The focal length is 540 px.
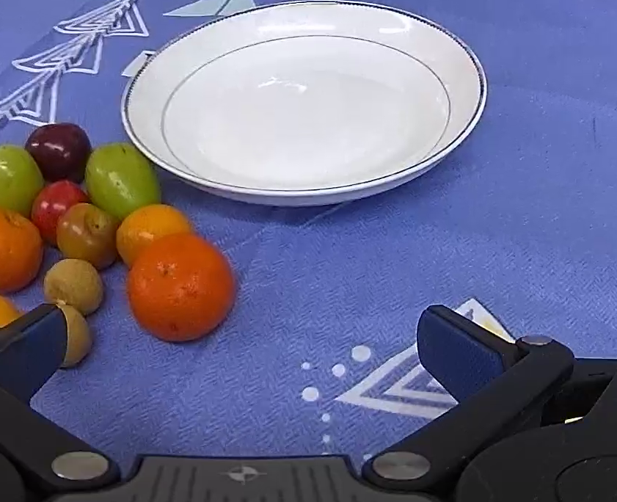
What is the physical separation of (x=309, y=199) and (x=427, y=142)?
8.3 centimetres

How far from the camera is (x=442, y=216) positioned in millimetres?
245

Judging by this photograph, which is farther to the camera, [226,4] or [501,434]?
[226,4]

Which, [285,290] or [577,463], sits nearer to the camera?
[577,463]

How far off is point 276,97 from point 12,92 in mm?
195

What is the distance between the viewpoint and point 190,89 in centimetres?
32.0

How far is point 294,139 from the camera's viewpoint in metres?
0.287

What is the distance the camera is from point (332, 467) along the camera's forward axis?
0.062 metres

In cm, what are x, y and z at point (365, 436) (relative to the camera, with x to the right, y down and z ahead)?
(2.0, 6.1, 17.3)

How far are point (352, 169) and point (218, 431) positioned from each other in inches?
5.70

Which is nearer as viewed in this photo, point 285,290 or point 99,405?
point 99,405

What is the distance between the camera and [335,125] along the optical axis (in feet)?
0.963

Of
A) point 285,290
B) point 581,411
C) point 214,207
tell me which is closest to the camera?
point 581,411

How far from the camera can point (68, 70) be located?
355mm

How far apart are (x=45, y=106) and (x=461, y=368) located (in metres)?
0.322

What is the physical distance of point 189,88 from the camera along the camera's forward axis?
320 mm

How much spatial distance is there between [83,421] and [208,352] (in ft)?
0.176

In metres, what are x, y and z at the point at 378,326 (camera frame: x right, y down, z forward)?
(0.027, 0.029, 0.205)

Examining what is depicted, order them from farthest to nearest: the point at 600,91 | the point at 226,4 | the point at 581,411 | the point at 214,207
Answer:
the point at 226,4
the point at 600,91
the point at 214,207
the point at 581,411

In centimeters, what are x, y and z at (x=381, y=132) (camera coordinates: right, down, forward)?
(3.9, -6.2, 28.6)

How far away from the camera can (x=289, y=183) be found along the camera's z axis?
263 millimetres

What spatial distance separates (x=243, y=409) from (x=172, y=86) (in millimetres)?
212

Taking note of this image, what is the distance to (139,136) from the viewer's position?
10.46 inches
